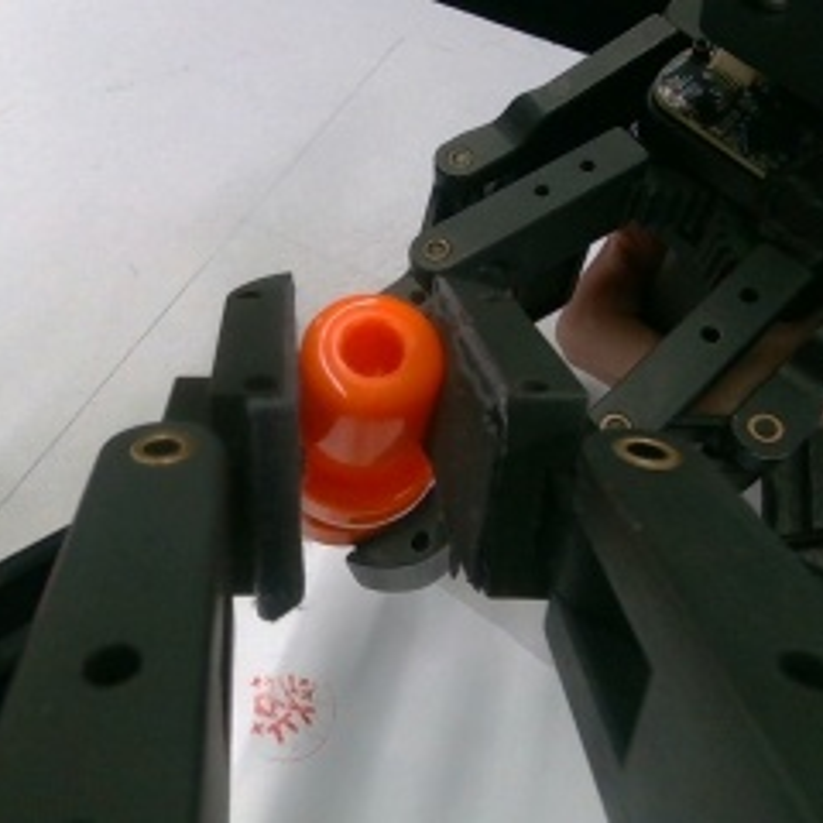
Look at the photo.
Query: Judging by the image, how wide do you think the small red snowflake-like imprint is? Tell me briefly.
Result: Somewhere near 1.8 cm.
